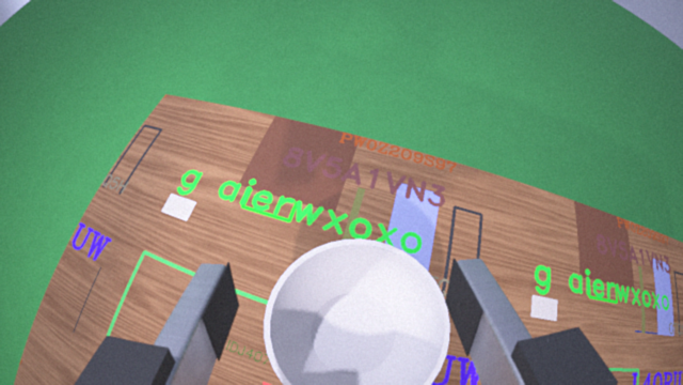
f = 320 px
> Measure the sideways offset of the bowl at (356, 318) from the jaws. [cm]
1.0 centimeters right
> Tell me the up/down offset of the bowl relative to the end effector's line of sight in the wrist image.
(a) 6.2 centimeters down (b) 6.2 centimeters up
(a) 6.2 centimeters down
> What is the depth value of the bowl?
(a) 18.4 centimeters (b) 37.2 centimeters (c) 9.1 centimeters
(a) 18.4 centimeters
